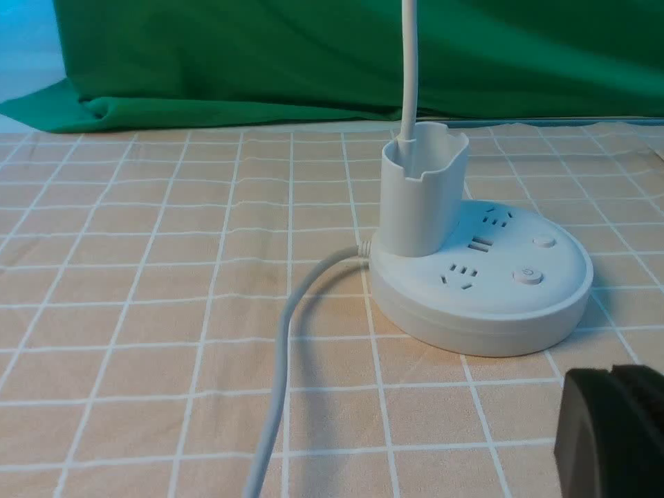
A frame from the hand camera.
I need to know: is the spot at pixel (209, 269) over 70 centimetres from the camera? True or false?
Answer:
False.
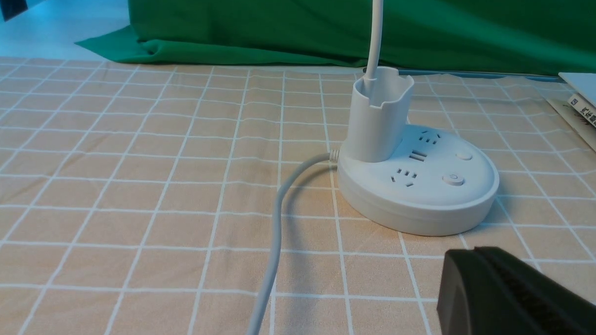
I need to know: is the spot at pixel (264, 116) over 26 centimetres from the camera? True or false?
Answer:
True.
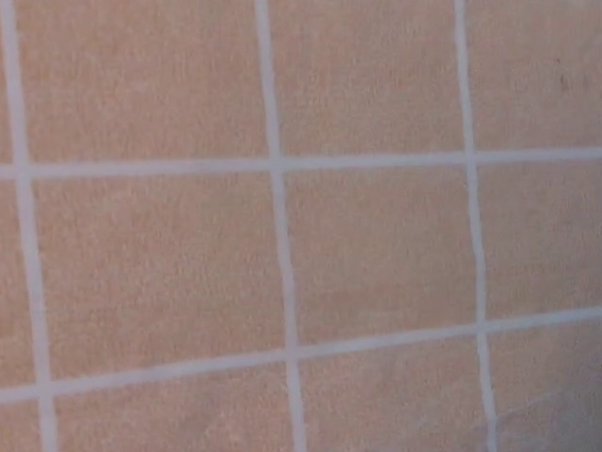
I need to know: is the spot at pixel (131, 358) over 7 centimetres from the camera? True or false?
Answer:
True.
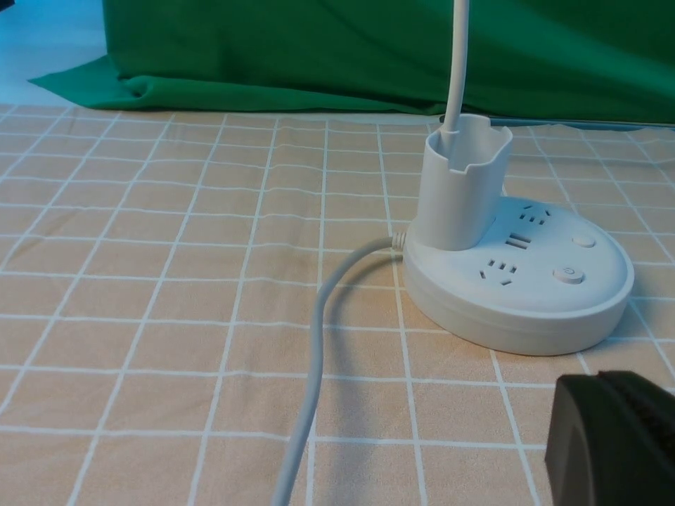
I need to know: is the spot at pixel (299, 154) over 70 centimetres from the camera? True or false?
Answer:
False.
